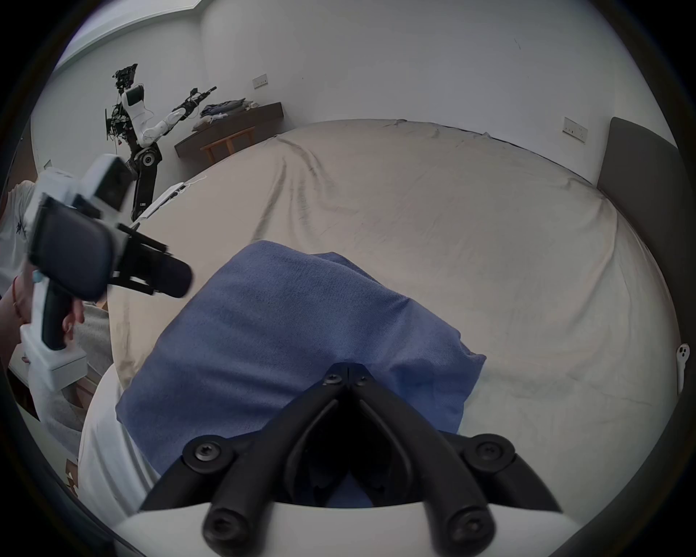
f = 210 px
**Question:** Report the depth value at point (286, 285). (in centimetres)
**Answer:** 13.3 centimetres

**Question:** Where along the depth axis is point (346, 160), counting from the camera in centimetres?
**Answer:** 45.4 centimetres

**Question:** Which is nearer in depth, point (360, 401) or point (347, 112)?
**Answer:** point (360, 401)

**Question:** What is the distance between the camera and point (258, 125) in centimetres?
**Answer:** 111.9 centimetres

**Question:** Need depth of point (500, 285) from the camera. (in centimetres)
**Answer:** 17.5 centimetres

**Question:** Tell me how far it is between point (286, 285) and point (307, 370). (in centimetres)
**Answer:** 5.7 centimetres

